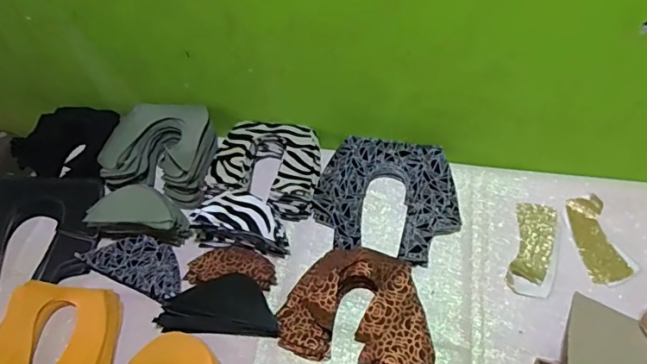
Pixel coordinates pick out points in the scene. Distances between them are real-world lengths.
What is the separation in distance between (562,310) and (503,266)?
8.8 centimetres

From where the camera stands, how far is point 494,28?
574 mm

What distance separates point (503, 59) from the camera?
60.3 cm

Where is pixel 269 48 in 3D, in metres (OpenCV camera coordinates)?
(-0.073, -0.179, 0.667)

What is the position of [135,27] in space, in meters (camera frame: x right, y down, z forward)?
(-0.271, -0.224, 0.716)

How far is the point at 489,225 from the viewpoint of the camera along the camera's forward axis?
2.298 feet

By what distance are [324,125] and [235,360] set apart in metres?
0.361

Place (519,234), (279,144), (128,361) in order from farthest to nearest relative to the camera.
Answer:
1. (279,144)
2. (519,234)
3. (128,361)

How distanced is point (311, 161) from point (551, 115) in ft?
1.073

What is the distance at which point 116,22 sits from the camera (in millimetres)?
719

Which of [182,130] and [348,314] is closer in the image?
[348,314]

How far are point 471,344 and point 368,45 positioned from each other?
1.305 ft

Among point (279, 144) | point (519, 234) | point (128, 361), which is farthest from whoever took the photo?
point (279, 144)

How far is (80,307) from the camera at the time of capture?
640 millimetres

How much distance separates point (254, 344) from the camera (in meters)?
0.631

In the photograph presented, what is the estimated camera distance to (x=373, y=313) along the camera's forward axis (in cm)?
60.8

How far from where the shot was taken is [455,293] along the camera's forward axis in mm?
648

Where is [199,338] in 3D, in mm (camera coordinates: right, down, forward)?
(-155, 196, 620)

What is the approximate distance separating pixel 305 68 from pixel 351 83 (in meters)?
0.068

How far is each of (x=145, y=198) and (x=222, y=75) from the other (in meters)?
0.202

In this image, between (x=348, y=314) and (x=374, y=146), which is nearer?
(x=348, y=314)

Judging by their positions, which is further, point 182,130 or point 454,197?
point 182,130

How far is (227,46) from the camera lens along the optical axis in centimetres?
66.3
